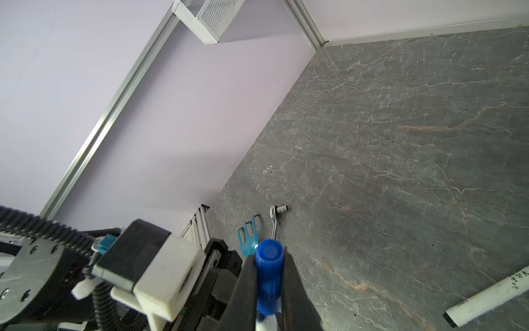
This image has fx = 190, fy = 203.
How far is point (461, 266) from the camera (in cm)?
21.7
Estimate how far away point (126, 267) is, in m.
0.095
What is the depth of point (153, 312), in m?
0.100
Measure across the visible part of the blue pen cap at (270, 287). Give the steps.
Actual size: about 3.8 cm
Opposite edges: (270, 239), (270, 314)
Apparent size = 314 - 239 = 75 px
